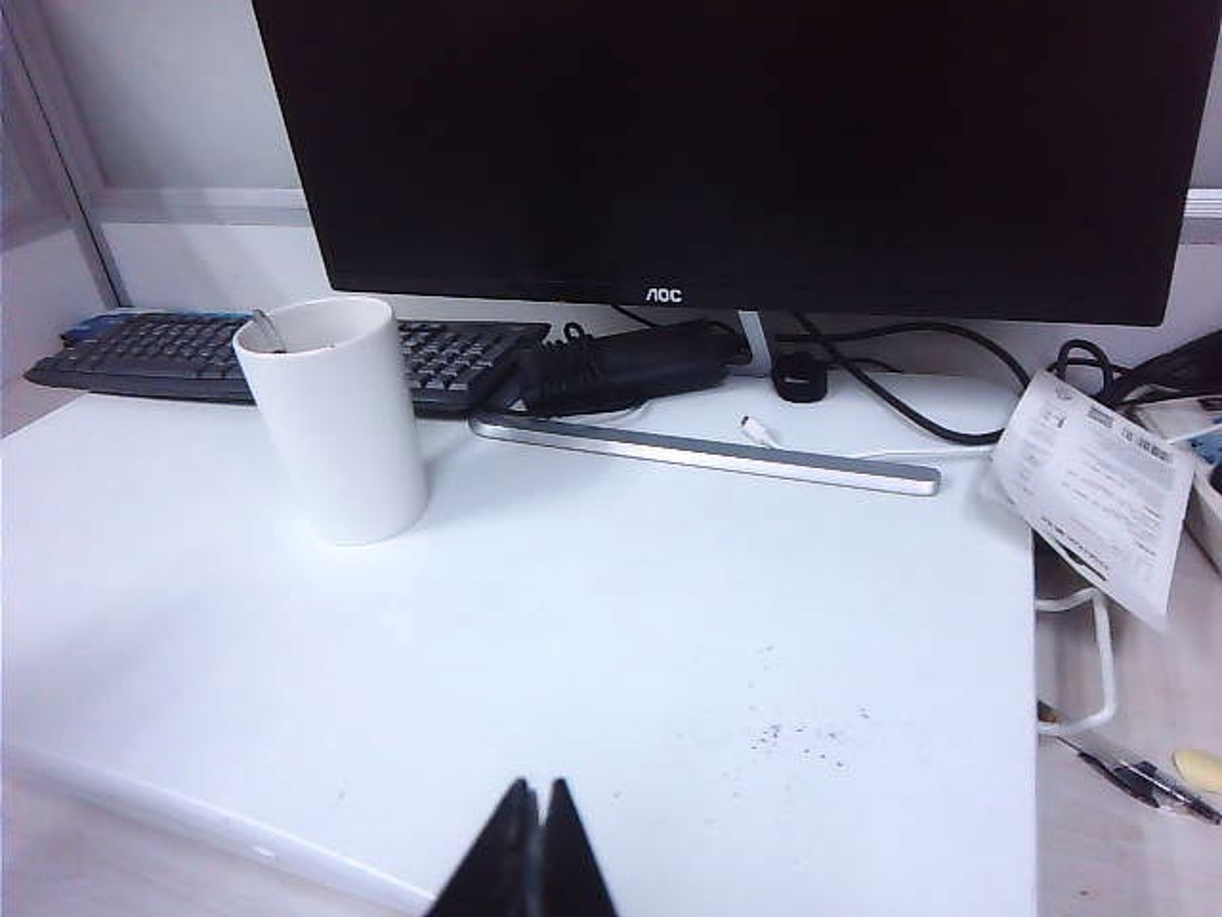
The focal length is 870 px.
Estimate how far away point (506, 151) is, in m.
0.54
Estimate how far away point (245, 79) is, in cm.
82.6
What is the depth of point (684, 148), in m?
0.49
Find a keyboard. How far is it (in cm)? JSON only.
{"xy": [146, 354], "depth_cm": 74.0}
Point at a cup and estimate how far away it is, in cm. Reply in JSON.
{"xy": [333, 396], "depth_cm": 45.0}
